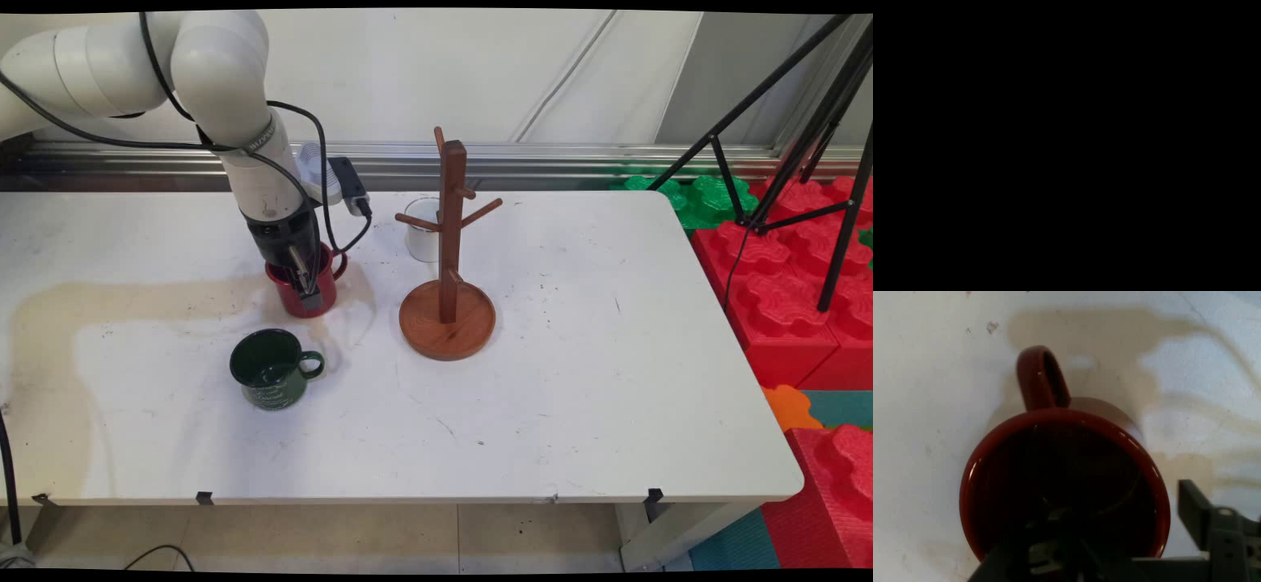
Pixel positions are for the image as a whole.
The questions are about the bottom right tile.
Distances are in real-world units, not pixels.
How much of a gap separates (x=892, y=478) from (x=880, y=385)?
0.236 ft

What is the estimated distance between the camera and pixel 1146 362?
236mm

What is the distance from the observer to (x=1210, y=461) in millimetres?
243

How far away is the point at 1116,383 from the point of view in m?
0.242

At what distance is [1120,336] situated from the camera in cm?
23.5

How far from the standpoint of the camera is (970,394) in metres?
0.261

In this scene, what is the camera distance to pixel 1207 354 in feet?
0.750

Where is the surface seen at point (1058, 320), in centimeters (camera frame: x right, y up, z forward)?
(-0.6, 7.5, 24.0)

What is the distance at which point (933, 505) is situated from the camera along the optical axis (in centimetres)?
28.7

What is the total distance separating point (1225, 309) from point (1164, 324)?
0.118 feet

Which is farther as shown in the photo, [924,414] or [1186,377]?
[924,414]

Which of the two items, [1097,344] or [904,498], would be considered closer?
[1097,344]

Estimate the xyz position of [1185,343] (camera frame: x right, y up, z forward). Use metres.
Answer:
(0.073, 0.058, 0.230)

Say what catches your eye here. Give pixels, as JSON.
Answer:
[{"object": "red mug", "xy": [1064, 484]}]

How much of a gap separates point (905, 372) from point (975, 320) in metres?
0.065

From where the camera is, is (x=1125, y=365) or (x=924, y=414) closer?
(x=1125, y=365)

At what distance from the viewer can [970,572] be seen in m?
0.296

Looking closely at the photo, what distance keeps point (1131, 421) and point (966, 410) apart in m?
0.118
